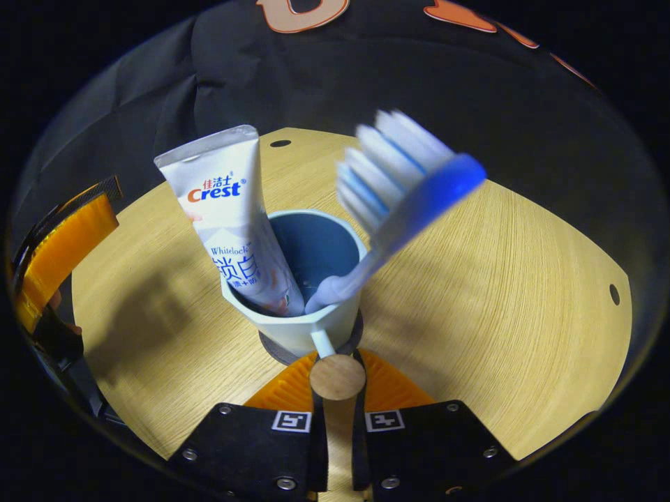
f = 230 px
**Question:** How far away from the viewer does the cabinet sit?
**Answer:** This photo doesn't show any cabinet.

